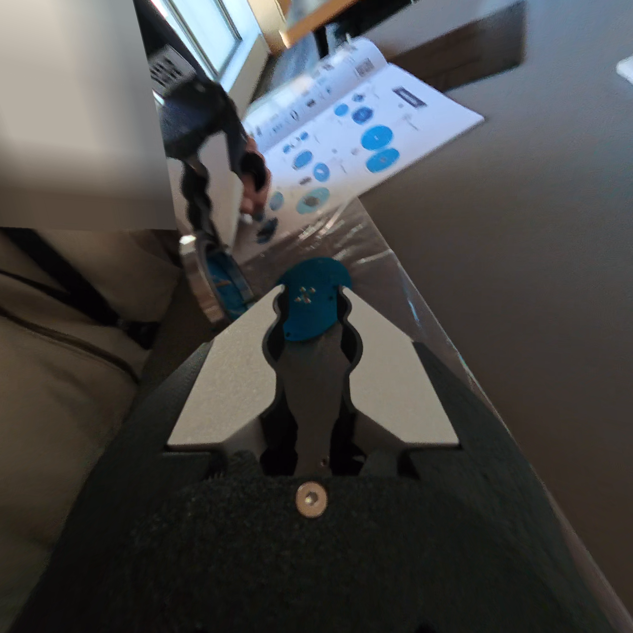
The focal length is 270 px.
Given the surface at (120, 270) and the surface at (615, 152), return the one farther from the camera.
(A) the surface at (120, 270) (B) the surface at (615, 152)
A
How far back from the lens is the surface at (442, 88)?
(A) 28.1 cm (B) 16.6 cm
A
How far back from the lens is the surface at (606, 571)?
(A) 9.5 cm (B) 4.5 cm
A
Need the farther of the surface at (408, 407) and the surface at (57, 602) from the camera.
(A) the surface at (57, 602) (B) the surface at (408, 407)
B
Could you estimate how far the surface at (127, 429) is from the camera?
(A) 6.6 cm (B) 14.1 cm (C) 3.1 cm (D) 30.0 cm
A
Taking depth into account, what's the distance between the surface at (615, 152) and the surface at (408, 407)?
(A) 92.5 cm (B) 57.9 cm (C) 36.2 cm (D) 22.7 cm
D
